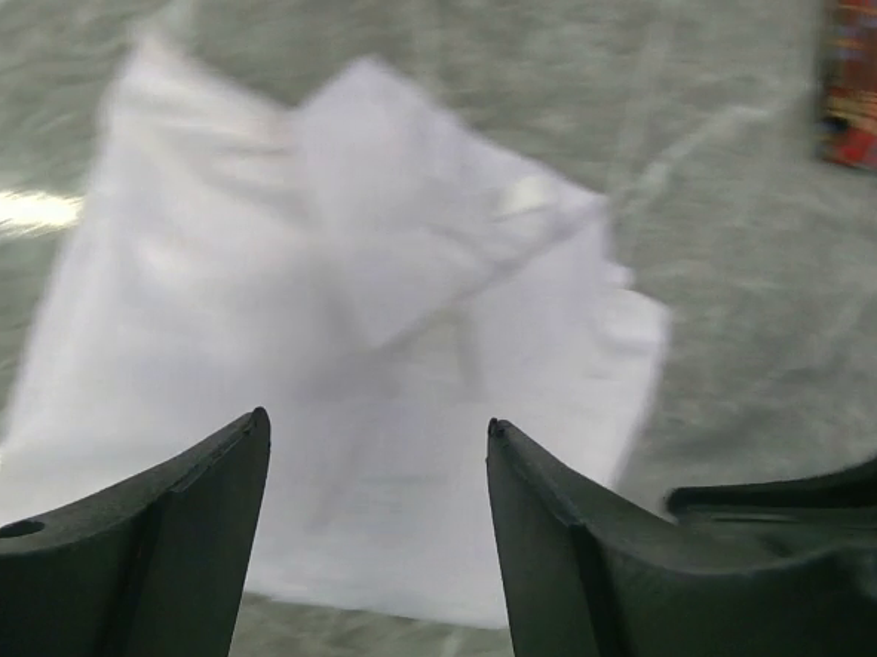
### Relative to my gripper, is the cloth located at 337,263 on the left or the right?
It's left for the cloth located at 337,263.

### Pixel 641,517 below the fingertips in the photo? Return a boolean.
True.

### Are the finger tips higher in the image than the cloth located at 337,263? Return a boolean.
False.

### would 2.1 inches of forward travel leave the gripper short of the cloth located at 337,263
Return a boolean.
True

